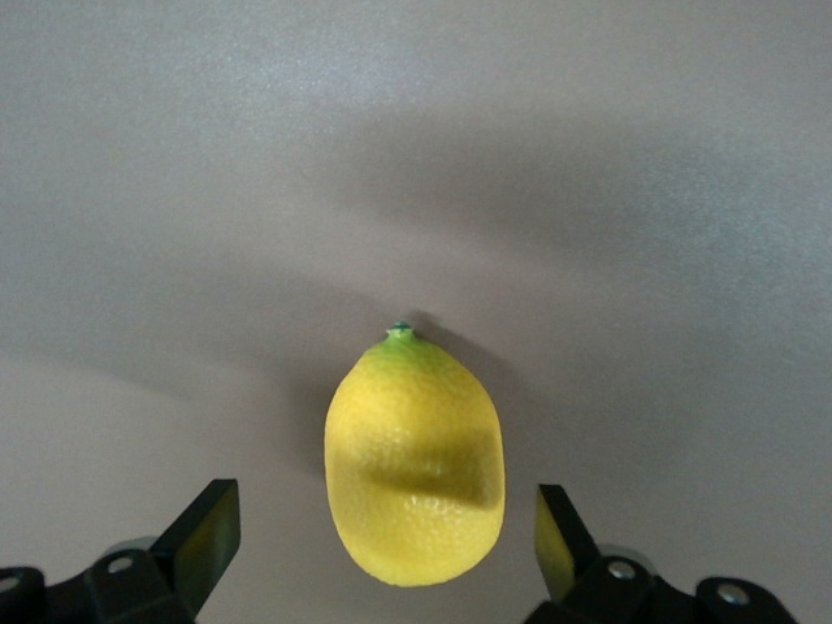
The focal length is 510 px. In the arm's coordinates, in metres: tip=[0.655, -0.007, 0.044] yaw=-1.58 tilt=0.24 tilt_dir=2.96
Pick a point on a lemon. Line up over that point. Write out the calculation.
Lemon: pixel (411, 438)
Going straight down, the gripper lands at: (388, 508)
Gap right in the picture ≈ 0.008 m
Gap up in the picture ≈ 0.027 m
Picture right, in the arm's axes = (cos(yaw), sin(yaw)) = (cos(-1.58), sin(-1.58)) = (-0.009, -1.000)
Picture up, in the arm's axes = (-sin(yaw), cos(yaw)) = (1.000, -0.009)
Move = gap right × picture right + gap up × picture up = 0.008 × (-0.009, -1.000) + 0.027 × (1.000, -0.009) = (0.027, -0.008) m
Target = tip + move = (0.655, -0.007) + (0.027, -0.008) = (0.682, -0.015) m
Distance to move = √(0.027² + (-0.008)²) = 0.028 m
Lined up already (within 0.02 m)? 0.028 ≥ 0.02, so no
